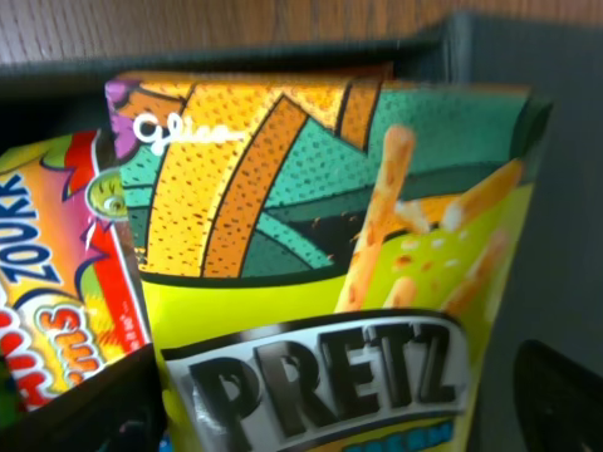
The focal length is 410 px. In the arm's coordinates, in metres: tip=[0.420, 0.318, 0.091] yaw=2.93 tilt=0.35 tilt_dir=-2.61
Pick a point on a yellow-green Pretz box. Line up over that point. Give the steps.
Yellow-green Pretz box: pixel (328, 192)
Spot straight below the gripper: (335, 373)
Offset right in the picture ≈ -0.005 m
Offset up in the picture ≈ 0.044 m
Picture right, in the arm's axes = (cos(yaw), sin(yaw)) = (cos(2.93), sin(2.93)) = (-0.978, 0.210)
Picture up, in the arm's axes = (-sin(yaw), cos(yaw)) = (-0.210, -0.978)
Move = offset right × picture right + offset up × picture up = -0.005 × (-0.978, 0.210) + 0.044 × (-0.210, -0.978) = (-0.004, -0.044) m
Goal = tip + move = (0.420, 0.318) + (-0.004, -0.044) = (0.416, 0.274) m
Length of the move = √((-0.004)² + (-0.044)²) = 0.044 m
Lined up before the move (within 0.02 m)? 0.044 ≥ 0.02, so no
